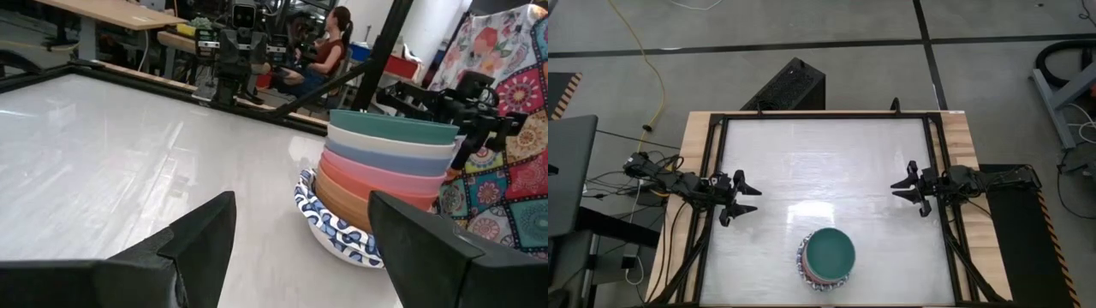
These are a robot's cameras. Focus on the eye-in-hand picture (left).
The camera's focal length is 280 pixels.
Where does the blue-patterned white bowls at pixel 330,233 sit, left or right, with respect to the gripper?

right

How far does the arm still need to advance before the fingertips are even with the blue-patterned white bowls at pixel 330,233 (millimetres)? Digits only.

169

